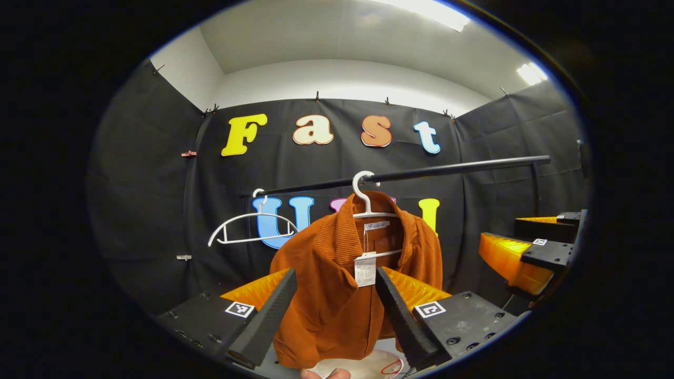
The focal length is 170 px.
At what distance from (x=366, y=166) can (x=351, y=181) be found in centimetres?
61.6

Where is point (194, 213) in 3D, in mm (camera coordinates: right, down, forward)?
(-865, 142, 741)

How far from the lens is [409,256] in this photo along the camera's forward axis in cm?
32.5

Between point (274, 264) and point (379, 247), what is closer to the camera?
point (274, 264)

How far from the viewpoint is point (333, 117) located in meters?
0.983

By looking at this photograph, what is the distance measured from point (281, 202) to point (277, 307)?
812 mm

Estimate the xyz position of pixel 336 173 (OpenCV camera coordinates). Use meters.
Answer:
(0.000, -0.121, 0.917)

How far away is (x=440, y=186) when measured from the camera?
0.942 metres

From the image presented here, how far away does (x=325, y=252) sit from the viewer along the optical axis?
270 millimetres

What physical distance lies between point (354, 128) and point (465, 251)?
1.227 m

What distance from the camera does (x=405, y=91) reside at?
1.371 metres

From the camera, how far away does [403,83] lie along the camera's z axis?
1393 millimetres

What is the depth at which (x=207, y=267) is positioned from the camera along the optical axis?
705 millimetres

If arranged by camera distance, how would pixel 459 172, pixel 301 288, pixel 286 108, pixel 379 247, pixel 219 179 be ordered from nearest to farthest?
pixel 459 172
pixel 301 288
pixel 379 247
pixel 219 179
pixel 286 108

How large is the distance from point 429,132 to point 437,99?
938 millimetres

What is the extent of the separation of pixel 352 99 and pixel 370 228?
1086 mm

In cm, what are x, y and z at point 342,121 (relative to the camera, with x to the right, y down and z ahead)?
(3.3, -51.0, 98.0)

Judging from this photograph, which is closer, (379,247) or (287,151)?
(379,247)

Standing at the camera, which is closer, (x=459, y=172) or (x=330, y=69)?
(x=459, y=172)

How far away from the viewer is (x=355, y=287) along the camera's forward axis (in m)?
0.227

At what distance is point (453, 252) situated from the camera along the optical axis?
889 mm

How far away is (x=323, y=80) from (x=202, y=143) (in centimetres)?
133.8

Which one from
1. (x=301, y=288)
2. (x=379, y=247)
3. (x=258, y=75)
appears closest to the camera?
(x=301, y=288)
